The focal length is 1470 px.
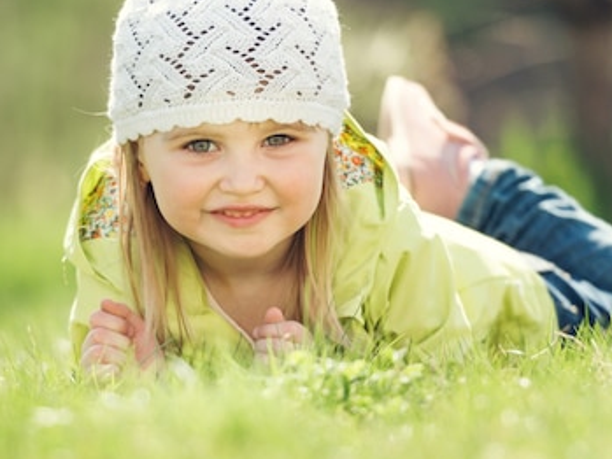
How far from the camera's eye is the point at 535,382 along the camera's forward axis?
2516 millimetres

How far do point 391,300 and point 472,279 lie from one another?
237 millimetres

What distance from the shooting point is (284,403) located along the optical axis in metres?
2.24

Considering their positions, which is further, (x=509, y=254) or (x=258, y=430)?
(x=509, y=254)

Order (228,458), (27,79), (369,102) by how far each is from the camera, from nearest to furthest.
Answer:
1. (228,458)
2. (369,102)
3. (27,79)

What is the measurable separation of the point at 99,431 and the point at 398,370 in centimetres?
66

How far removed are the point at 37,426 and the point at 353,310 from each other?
1023 millimetres

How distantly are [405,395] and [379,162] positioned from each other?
0.94 meters

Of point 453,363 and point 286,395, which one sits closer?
point 286,395

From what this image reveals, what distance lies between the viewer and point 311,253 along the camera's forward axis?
10.1 feet

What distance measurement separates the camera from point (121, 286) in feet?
10.3

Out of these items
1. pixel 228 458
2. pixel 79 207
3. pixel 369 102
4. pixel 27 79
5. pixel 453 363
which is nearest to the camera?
pixel 228 458

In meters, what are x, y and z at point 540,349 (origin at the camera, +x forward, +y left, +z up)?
(2.96, -0.47, -0.24)

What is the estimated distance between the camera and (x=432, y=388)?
2.50 metres

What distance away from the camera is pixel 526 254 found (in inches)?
147

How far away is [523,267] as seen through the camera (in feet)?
11.4

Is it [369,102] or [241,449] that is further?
[369,102]

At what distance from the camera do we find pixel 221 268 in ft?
10.5

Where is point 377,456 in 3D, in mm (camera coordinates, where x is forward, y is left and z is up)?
(2052, -100, -317)

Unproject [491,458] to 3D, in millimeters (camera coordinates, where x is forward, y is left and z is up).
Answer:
(2021, -255, -314)

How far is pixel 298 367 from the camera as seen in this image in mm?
2458

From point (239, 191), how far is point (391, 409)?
68 centimetres

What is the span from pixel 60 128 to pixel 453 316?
13479mm
